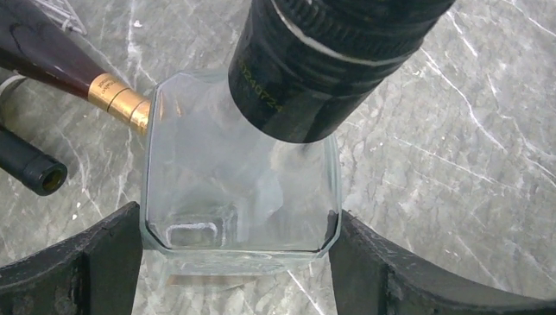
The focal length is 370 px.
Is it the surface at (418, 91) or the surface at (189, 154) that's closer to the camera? The surface at (189, 154).
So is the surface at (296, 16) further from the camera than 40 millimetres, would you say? Yes.
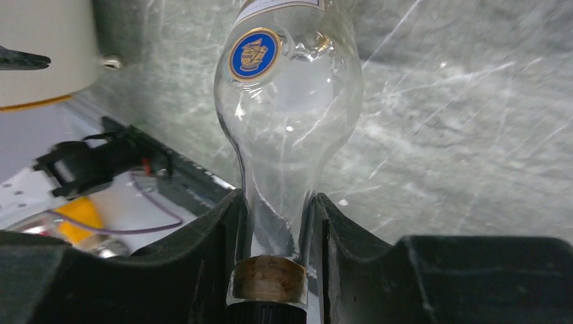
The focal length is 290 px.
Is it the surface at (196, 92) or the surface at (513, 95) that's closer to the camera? The surface at (513, 95).
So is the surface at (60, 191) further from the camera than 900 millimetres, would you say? No.
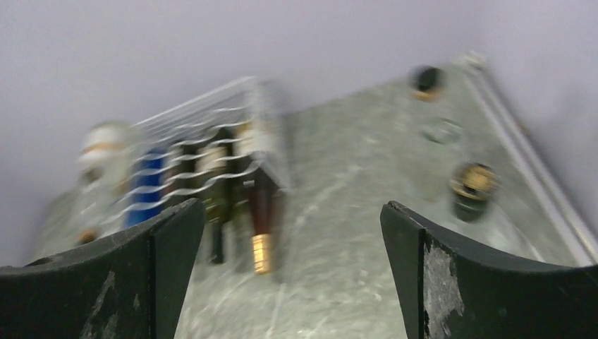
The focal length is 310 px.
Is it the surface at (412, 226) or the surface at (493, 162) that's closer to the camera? The surface at (412, 226).
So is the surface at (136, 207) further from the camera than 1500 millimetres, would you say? No.
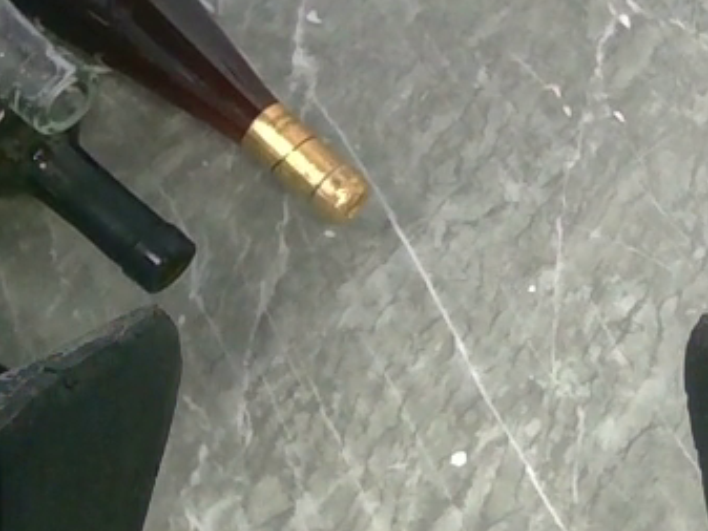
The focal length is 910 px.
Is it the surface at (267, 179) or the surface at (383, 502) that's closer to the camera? The surface at (383, 502).
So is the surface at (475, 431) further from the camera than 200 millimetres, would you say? Yes.
